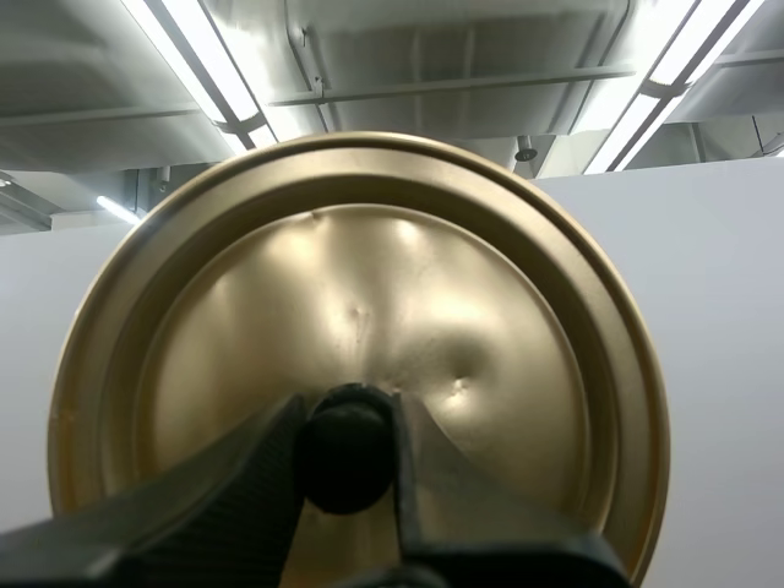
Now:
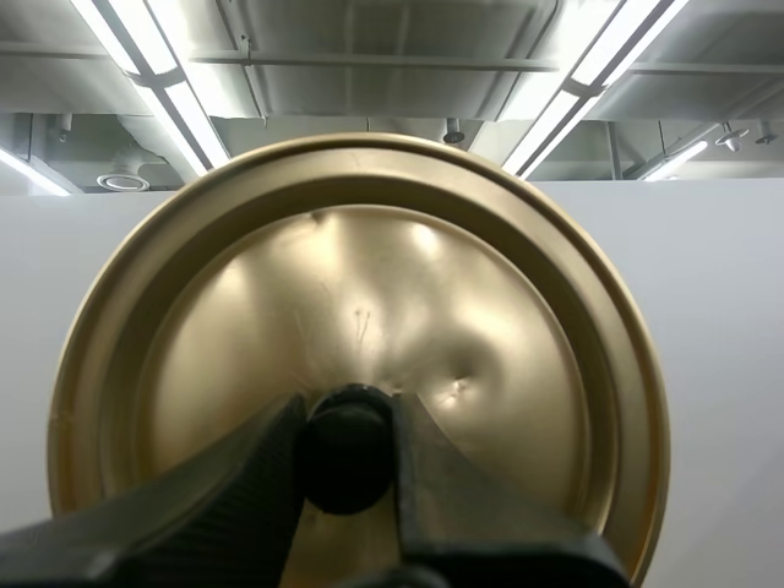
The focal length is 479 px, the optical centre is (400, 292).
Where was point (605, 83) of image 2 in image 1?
[688, 81]
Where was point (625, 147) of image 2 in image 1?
[713, 149]
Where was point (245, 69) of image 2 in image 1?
[319, 108]
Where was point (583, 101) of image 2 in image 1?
[664, 102]
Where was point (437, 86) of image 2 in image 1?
[506, 104]
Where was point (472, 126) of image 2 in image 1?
[544, 142]
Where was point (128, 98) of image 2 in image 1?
[216, 146]
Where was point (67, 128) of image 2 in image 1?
[167, 179]
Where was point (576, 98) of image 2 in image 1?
[656, 101]
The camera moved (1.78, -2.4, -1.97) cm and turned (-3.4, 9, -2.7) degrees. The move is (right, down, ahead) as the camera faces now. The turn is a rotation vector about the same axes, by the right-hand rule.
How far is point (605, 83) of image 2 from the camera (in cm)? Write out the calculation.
Same point in image 1: (688, 81)
Lens distortion: small
Corrected for the turn = (688, 81) rotated by (3.4, -9, 2.7) degrees = (609, 76)
Disparity in y = 76 - 83 = -7 px, too small to triangulate
Depth by eye: about 214.9 cm
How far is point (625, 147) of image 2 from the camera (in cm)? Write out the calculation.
Same point in image 1: (713, 149)
Lens distortion: small
Corrected for the turn = (713, 149) rotated by (3.4, -9, 2.7) degrees = (626, 143)
Disparity in y = 143 - 147 = -4 px, too small to triangulate
Depth by eye: about 399.7 cm
